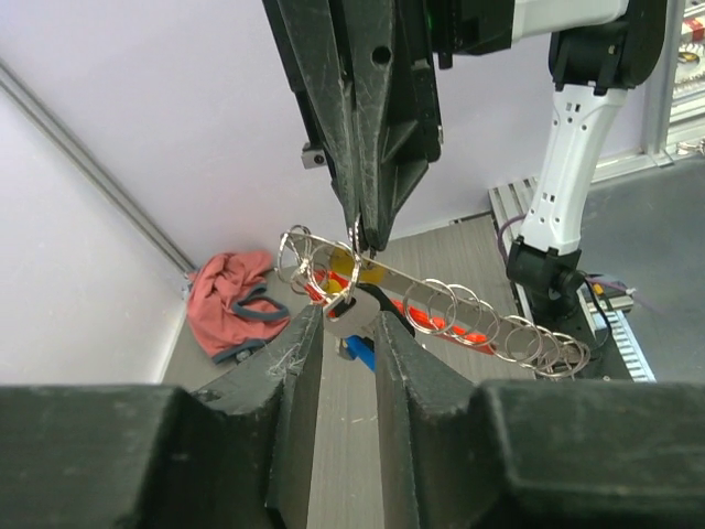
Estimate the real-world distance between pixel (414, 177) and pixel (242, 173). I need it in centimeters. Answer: Approximately 70.7 cm.
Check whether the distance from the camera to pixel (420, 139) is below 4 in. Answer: No
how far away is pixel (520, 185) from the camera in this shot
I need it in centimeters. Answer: It's about 85.2 cm away.
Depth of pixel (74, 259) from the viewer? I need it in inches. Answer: 30.9 in or so.
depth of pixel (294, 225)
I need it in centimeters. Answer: Close to 96.0 cm.
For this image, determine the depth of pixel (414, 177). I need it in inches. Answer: It's about 8.7 in away.
